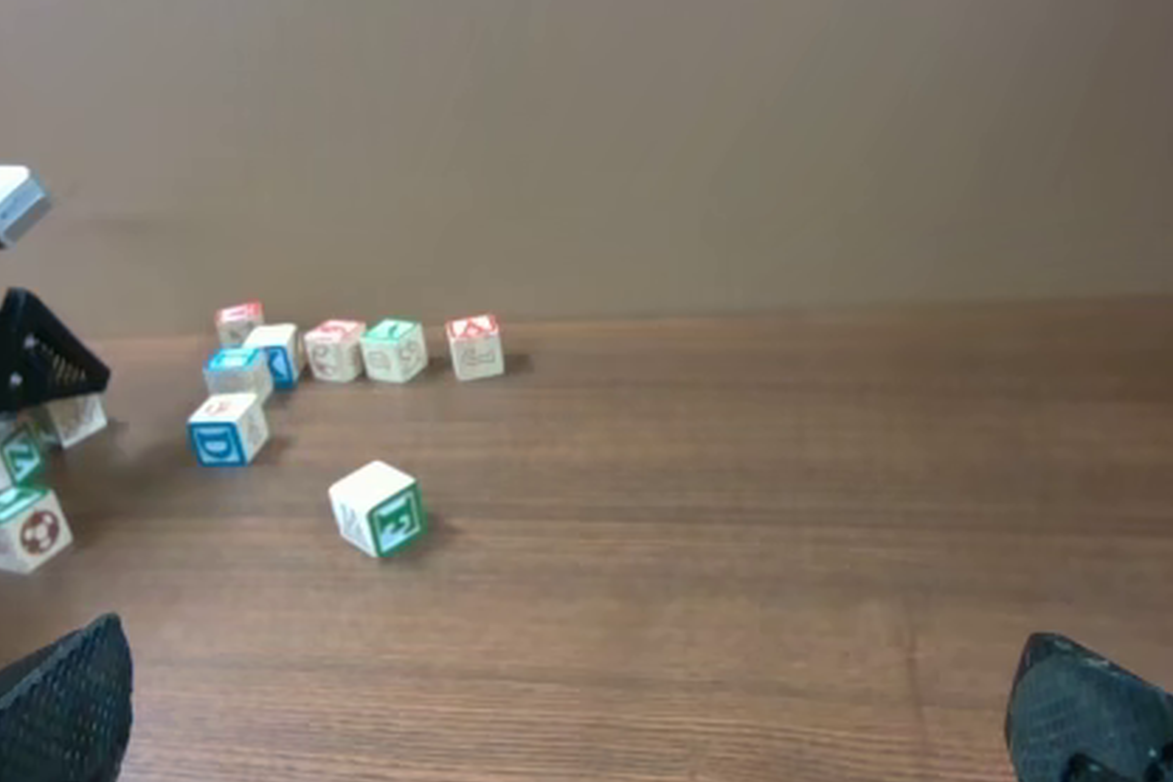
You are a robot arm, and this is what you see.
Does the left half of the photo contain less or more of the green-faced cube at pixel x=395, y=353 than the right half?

more

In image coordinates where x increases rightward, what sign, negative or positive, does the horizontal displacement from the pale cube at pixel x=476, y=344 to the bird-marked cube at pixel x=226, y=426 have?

negative

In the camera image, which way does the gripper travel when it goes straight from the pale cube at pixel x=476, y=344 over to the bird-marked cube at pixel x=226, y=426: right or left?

left

